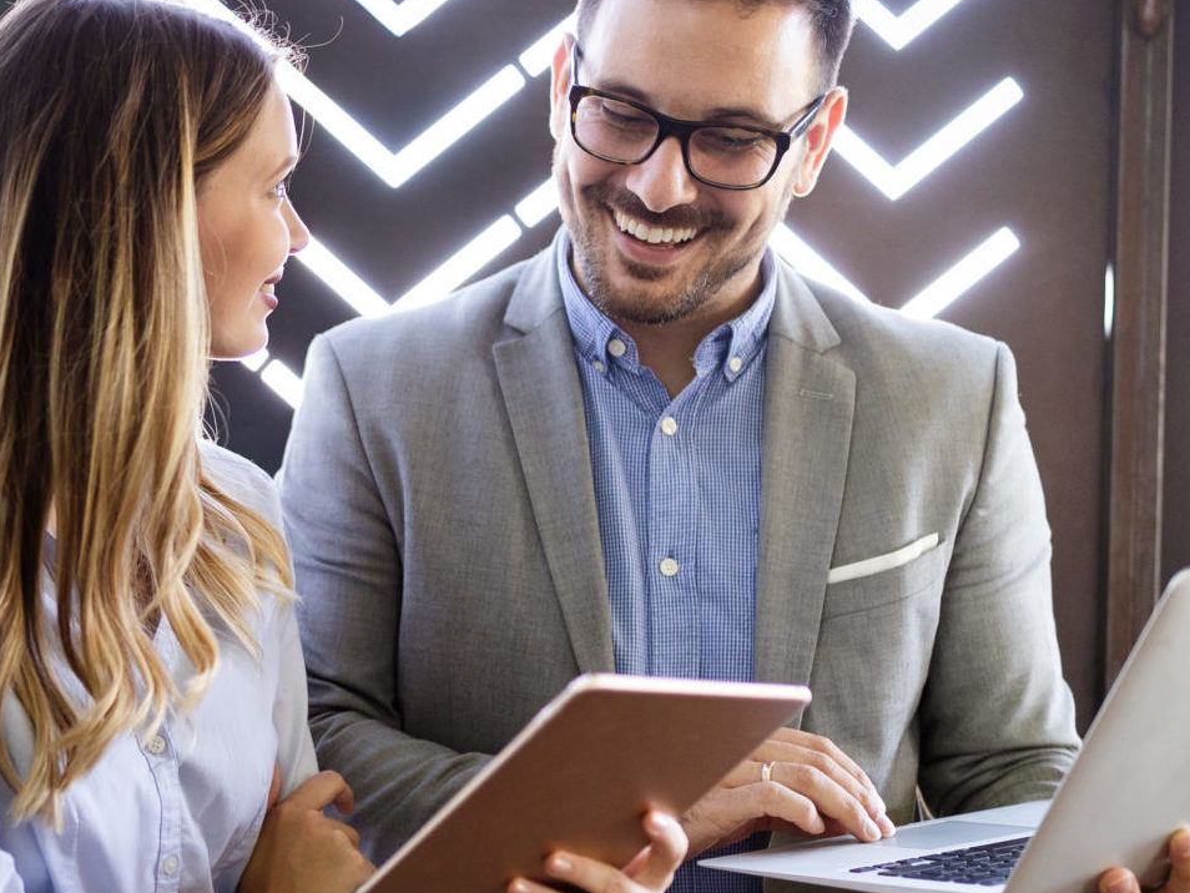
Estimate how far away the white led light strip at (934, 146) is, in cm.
237.1
